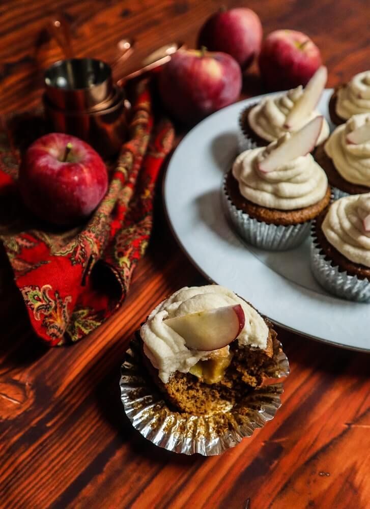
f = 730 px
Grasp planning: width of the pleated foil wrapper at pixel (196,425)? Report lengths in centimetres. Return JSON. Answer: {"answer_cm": 9.1}
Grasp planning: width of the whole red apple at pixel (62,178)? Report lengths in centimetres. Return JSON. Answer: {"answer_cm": 6.7}
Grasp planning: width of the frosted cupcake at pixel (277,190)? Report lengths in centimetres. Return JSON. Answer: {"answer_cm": 7.1}
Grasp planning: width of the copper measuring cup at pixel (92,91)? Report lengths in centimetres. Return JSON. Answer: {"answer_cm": 6.9}
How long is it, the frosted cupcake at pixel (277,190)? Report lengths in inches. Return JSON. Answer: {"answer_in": 4.0}
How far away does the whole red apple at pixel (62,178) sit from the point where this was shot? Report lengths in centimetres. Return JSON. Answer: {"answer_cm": 52.3}
